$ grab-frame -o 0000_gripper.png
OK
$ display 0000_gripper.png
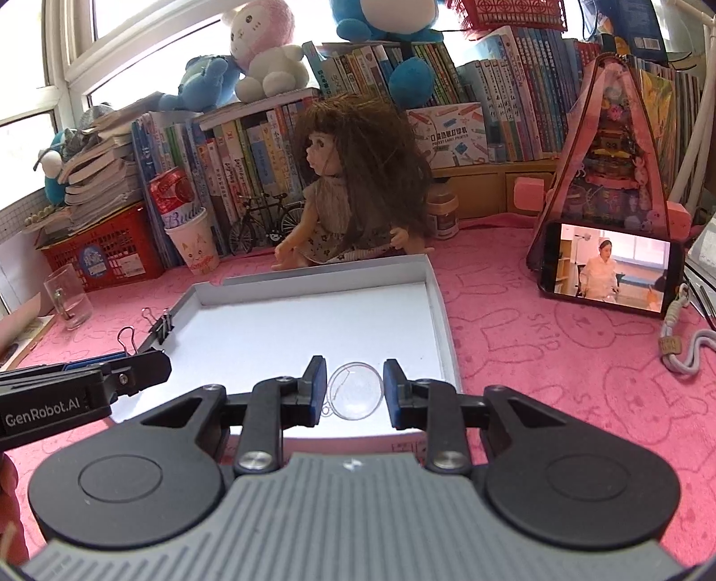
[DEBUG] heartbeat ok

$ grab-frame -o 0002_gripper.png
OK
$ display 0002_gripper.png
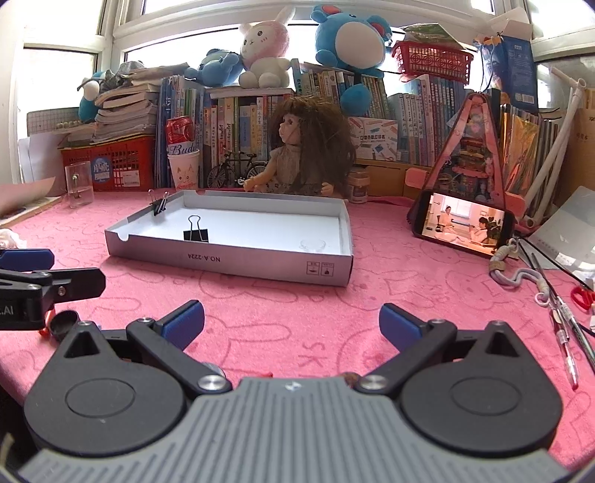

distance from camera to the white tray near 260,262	27.6 cm
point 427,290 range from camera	27.1 cm
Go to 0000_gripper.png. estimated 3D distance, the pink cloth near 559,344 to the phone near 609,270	10.3 cm
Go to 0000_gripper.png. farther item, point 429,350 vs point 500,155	point 500,155
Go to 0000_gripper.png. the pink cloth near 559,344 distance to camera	24.7 cm
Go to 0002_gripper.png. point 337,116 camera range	48.4 cm
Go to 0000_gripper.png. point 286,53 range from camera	46.4 cm
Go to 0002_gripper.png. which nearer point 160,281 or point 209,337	point 209,337
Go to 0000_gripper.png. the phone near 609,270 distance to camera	26.3 cm
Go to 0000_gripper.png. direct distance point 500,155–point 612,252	26.0 cm
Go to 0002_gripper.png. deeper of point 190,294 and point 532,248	point 532,248
